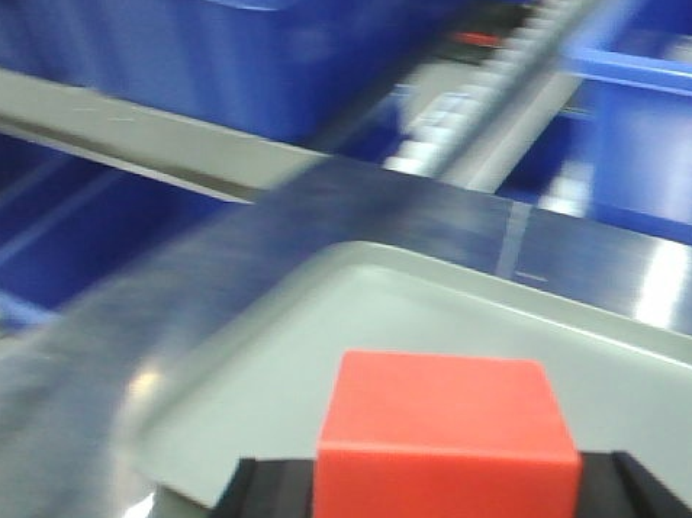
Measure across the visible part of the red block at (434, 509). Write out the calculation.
Real size: about 3.4 cm
Edge pixels: (312, 504), (573, 516)
Size in pixels = sqrt((573 - 312)^2 + (516 - 504)^2) = 261 px
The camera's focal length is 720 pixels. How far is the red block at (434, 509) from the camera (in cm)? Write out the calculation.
Depth = focal length * real size / size in pixels = 720 * 3.4 / 261 = 9.4 cm
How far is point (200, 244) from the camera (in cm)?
54.6
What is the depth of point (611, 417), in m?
0.410
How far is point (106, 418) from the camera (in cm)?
40.3
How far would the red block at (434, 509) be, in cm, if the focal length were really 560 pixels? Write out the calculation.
Depth = focal length * real size / size in pixels = 560 * 3.4 / 261 = 7.3 cm
